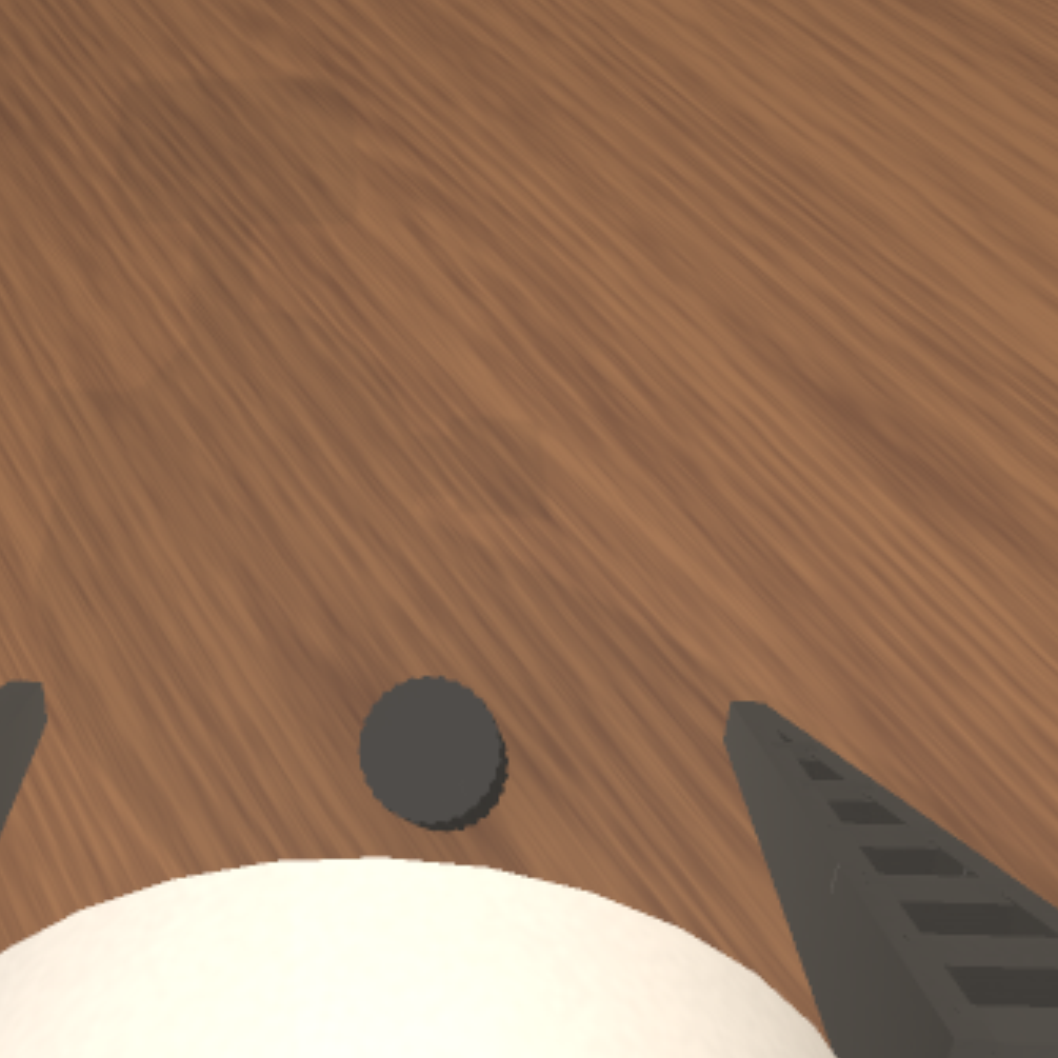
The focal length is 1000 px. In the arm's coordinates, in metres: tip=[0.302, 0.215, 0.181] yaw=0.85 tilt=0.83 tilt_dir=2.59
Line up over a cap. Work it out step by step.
Cap: at (434, 753)
Going straight down, the gripper lands at: (467, 793)
Gap right in the image ≈ -0.007 m
Gap up in the image ≈ 0.008 m
Image right, in the arm's axes = (cos(yaw), sin(yaw)) = (cos(0.85), sin(0.85)) = (0.660, 0.751)
Image up, in the arm's axes = (-sin(yaw), cos(yaw)) = (-0.751, 0.660)
Move = gap right × image right + gap up × image up = -0.007 × (0.660, 0.751) + 0.008 × (-0.751, 0.660) = (-0.011, 0.000) m
New position = tip + move = (0.302, 0.215) + (-0.011, 0.000) = (0.291, 0.215) m
Length of the move = √((-0.011)² + 0.000²) = 0.011 m
Lined up already (within 0.02 m)? 0.011 < 0.02, so yes
